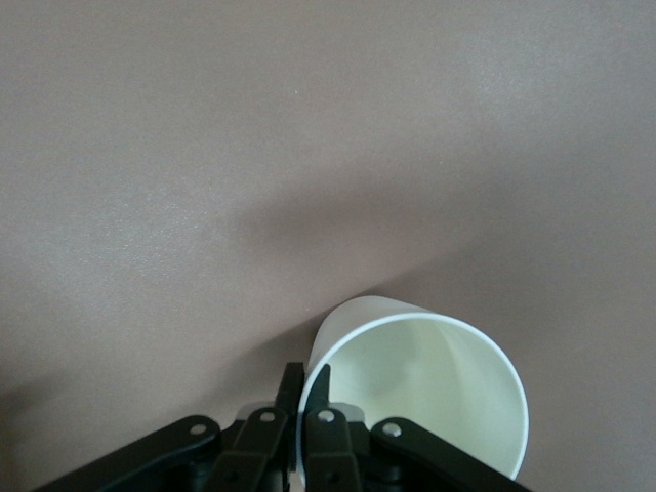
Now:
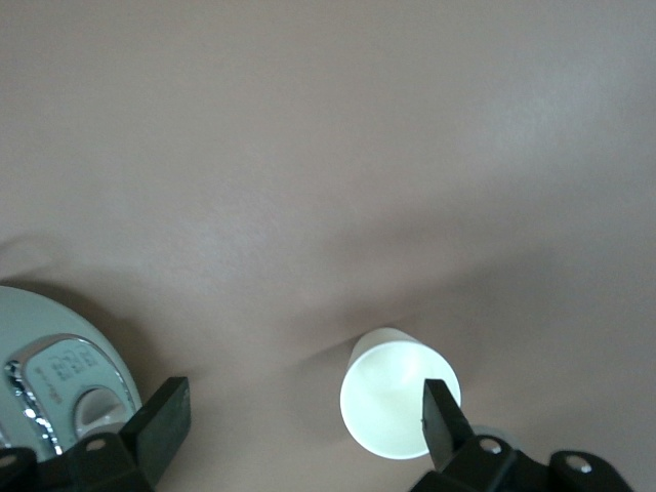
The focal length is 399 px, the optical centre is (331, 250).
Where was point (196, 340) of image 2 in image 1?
[38, 331]
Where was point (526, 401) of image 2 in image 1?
[574, 375]
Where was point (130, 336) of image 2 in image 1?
out of view
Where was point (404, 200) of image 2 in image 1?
[374, 72]
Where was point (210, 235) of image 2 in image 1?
[45, 145]
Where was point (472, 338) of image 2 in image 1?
[492, 288]
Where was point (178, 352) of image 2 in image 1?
[8, 354]
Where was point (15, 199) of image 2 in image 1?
out of view
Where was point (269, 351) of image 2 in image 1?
[169, 336]
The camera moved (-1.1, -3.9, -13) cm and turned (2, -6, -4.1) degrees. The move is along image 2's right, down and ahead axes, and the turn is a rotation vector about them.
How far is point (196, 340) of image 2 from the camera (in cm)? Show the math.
In image 1: (38, 331)
Lens distortion: small
With the camera's turn undone = (38, 331) rotated by (-2, 6, 4.1) degrees = (91, 321)
Parallax in x = 91 - 196 = -105 px
Pixels from centre = 91 - 331 = -240 px
Depth = (focal length × move right - pixels from centre × move ahead) / parallax = (399 × (-1.1) - (-240) × (-13)) / (-105) = (-438.9 - 3120) / (-105) = -3558.9 / (-105) = 33.9 cm
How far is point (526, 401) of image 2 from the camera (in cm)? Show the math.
In image 1: (574, 375)
Lens distortion: small
With the camera's turn undone = (574, 375) rotated by (-2, 6, 4.1) degrees = (628, 421)
Parallax in x = 628 - 526 = 102 px
Pixels from centre = 628 - 331 = 297 px
Depth = (focal length × move right - pixels from centre × move ahead) / parallax = (399 × (-1.1) - 297 × (-13)) / 102 = (-438.9 - (-3861)) / 102 = 3422.1 / 102 = 33.5 cm
